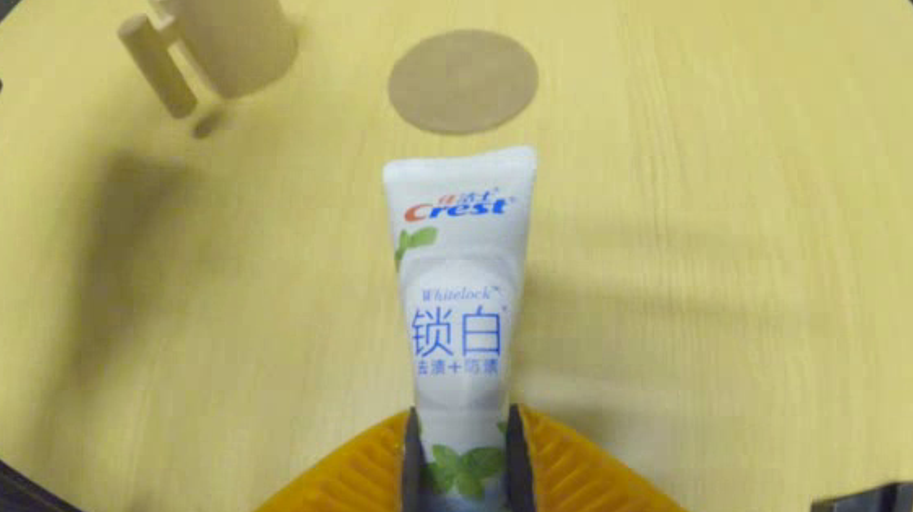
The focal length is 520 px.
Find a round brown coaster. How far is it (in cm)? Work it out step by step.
Position in the image: (461, 85)
Edge pixels: (389, 82), (536, 82)
Size in the image = 536 − 389 = 147 px
Real size ≈ 8.5 cm
Depth = focal length × real size ÷ size in the image = 520 × 8.5 ÷ 147 = 30.1 cm
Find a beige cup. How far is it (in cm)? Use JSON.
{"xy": [222, 17], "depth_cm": 25.9}
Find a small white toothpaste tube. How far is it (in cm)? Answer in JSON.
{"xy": [453, 195], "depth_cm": 14.3}
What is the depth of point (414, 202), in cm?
14.2
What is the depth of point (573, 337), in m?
0.20
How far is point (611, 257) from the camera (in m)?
0.22
